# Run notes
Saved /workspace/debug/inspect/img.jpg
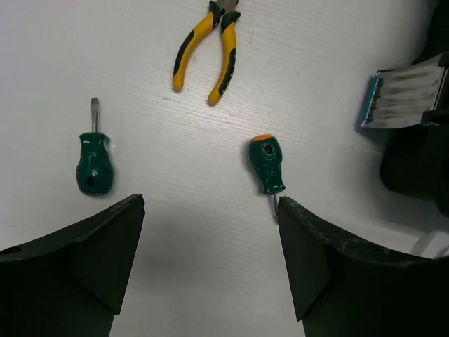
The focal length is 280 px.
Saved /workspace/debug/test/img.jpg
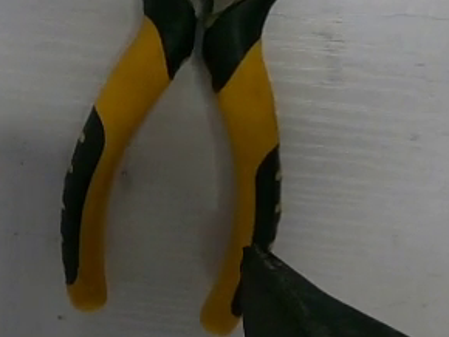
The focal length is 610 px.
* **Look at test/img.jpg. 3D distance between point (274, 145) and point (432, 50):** 4.8 centimetres
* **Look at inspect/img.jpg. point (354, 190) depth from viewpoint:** 31.3 centimetres
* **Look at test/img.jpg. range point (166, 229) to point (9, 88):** 6.0 centimetres
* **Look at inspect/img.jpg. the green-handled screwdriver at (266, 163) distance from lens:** 27.2 centimetres
